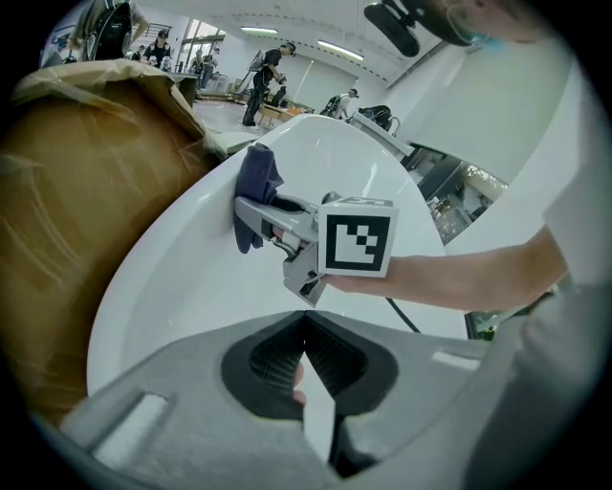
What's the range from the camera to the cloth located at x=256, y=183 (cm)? Estimated at 17.3 centimetres.
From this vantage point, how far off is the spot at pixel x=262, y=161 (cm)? I'd estimate 16.0 centimetres.
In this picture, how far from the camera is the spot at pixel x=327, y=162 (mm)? It's 740 millimetres away.
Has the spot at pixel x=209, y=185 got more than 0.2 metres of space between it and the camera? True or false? false
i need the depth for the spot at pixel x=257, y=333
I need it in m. Close to 0.071 metres.
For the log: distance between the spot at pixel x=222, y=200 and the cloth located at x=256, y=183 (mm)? Around 49 millimetres.
